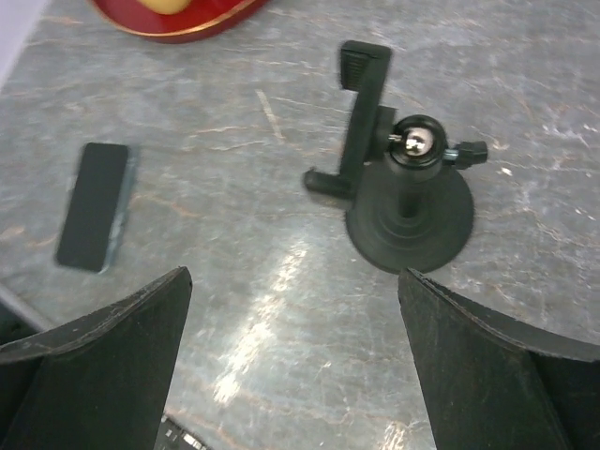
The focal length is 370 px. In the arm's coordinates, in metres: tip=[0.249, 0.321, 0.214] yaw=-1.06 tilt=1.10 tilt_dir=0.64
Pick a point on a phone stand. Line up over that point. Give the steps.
Phone stand: pixel (390, 208)
Where the gripper would land: (347, 293)
Gap right in the picture ≈ 0.041 m
Gap up in the picture ≈ 0.072 m
Picture right, in the arm's axes = (cos(yaw), sin(yaw)) = (cos(-1.06), sin(-1.06)) = (0.489, -0.872)
Picture up, in the arm's axes = (-sin(yaw), cos(yaw)) = (0.872, 0.489)
Move = gap right * picture right + gap up * picture up = 0.041 * (0.489, -0.872) + 0.072 * (0.872, 0.489) = (0.083, -0.001) m
New position = tip + move = (0.249, 0.321) + (0.083, -0.001) = (0.332, 0.320) m
Distance to move = sqrt(0.083^2 + (-0.001)^2) = 0.083 m
Lined up to begin with (within 0.02 m)? 0.083 >= 0.02, so no
